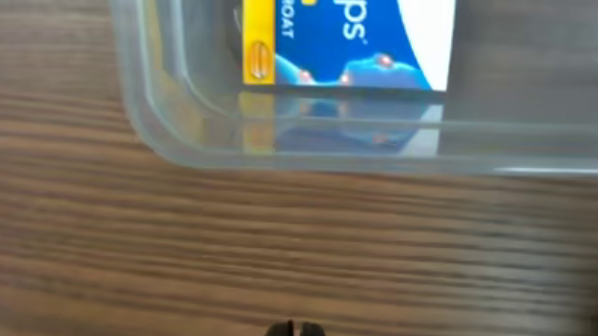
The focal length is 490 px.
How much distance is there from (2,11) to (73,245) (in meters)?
0.117

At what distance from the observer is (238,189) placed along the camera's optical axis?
24.5 cm

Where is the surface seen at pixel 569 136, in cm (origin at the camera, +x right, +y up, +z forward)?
(13.0, 1.5, 23.3)

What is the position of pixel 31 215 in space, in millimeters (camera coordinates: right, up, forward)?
(-137, -24, 250)

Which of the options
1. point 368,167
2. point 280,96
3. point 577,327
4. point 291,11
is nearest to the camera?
point 291,11

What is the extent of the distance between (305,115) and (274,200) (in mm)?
47

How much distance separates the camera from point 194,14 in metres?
0.215

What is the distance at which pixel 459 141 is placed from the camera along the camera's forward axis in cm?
23.4

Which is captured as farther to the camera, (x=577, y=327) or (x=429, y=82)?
(x=577, y=327)

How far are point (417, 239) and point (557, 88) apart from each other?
3.87 inches

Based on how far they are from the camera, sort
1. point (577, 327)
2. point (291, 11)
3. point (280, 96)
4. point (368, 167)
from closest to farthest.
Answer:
point (291, 11) < point (280, 96) < point (368, 167) < point (577, 327)

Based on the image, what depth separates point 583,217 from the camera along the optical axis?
248 mm

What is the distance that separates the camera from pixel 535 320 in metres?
0.268

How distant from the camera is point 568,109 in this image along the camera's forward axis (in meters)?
0.229

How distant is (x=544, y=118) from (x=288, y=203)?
0.129 m

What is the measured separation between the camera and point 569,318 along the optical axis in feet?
0.879

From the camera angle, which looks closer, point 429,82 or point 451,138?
point 429,82

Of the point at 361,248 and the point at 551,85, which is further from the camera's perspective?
the point at 361,248

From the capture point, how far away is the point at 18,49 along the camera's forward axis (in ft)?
0.732

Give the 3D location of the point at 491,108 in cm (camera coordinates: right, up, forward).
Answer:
(9.0, 2.8, 22.9)

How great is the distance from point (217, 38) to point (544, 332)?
234mm

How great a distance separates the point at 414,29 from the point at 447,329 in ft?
0.557

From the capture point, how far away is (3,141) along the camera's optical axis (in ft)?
0.779
